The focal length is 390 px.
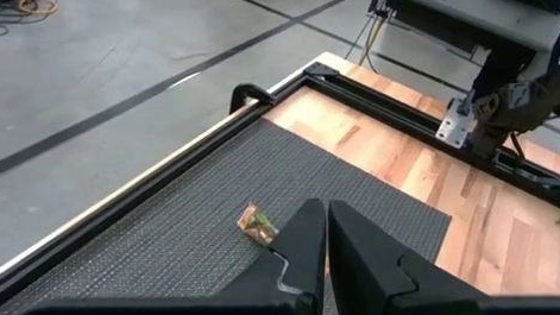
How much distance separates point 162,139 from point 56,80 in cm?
76.2

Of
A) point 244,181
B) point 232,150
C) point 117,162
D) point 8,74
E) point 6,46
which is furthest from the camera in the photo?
point 6,46

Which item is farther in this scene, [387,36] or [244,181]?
[387,36]

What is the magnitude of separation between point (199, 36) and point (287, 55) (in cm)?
64.1

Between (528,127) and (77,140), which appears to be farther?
(77,140)

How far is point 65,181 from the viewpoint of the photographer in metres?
1.605

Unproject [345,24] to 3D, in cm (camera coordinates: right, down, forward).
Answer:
(57.7, -117.3, 334.6)

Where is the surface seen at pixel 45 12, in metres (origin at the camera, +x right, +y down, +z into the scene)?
(-1.606, -0.996, 2.640)

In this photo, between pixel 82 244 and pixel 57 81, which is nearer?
pixel 82 244

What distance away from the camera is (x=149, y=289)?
0.430 meters

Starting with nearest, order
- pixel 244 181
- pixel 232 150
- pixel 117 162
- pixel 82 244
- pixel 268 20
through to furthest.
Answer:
pixel 82 244 → pixel 244 181 → pixel 232 150 → pixel 117 162 → pixel 268 20

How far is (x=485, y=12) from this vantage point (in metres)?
0.939

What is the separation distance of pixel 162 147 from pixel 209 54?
98.7 cm

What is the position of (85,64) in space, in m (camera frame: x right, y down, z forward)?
(-1.140, -0.543, 2.260)

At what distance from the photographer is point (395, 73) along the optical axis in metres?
2.846

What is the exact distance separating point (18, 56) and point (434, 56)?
9.831ft

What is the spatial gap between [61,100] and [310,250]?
7.370ft

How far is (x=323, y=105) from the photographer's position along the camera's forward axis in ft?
2.494

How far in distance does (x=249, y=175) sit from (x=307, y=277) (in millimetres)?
523

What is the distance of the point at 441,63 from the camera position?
3105mm

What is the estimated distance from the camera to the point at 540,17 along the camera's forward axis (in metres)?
0.995

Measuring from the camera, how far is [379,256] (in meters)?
0.071

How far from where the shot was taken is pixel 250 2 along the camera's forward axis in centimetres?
333.5
